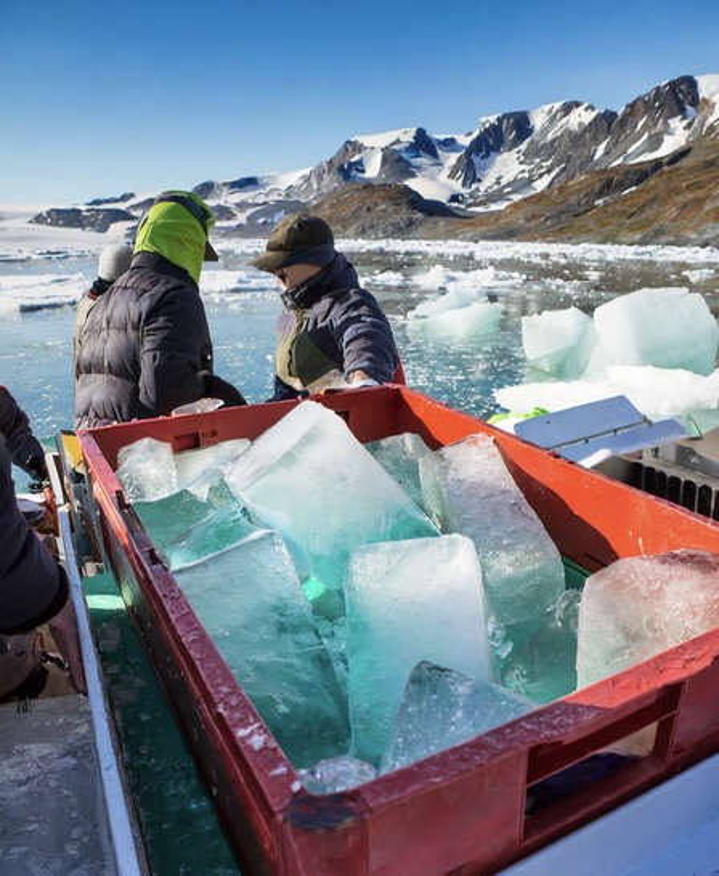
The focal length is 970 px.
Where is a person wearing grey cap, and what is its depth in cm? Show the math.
Location: (153, 324)
Edge pixels: (127, 421), (190, 191)
Size in the image = √((190 − 127)² + (421 − 191)²) = 238 px
Real size ≈ 76.1 cm
Distance = focal length × real size / size in the image = 970 × 76.1 / 238 = 310.2 cm
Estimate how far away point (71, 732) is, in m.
1.89
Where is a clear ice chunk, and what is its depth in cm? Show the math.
Location: (272, 644)
Edge pixels: (223, 551), (328, 756)
Size in the image = √((328 − 223)² + (756 − 551)²) = 230 px
Real size ≈ 44.1 cm
Distance = focal length × real size / size in the image = 970 × 44.1 / 230 = 186.0 cm
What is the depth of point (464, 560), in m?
1.85
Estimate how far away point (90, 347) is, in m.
3.15
